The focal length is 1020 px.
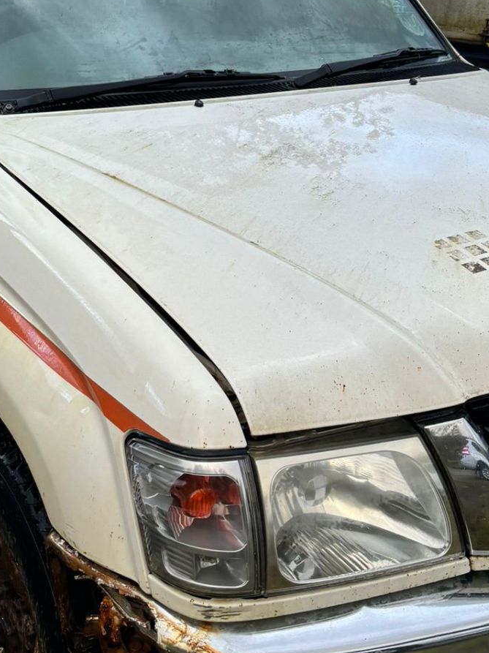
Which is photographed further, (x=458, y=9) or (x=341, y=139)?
(x=458, y=9)

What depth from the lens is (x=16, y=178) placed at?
193cm

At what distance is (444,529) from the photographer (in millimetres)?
1576

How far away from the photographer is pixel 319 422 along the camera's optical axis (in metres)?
1.49

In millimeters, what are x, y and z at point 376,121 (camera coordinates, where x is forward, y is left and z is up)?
(2320, -305, 472)

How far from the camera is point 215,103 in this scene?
2.35 meters

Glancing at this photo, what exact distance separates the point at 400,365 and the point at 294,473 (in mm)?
225

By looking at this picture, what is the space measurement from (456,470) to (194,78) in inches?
49.5

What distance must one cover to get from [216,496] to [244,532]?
0.21 feet

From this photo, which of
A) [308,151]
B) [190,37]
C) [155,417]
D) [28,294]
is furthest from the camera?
[190,37]

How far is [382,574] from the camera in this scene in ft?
5.08

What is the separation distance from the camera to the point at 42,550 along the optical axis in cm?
170

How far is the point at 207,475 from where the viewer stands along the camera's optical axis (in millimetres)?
1451

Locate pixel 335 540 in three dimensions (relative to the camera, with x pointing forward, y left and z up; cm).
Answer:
(153, -13, -30)

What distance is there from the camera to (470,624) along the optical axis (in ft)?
5.09

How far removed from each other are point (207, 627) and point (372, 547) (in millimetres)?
265

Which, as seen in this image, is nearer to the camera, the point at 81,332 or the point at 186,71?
the point at 81,332

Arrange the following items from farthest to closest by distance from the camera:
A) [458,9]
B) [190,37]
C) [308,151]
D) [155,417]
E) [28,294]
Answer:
[458,9], [190,37], [308,151], [28,294], [155,417]

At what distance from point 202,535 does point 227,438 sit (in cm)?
15

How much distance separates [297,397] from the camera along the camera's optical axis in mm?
1482

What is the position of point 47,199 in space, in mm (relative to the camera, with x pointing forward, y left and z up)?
(1852, 364, 234)

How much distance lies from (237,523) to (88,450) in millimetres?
253
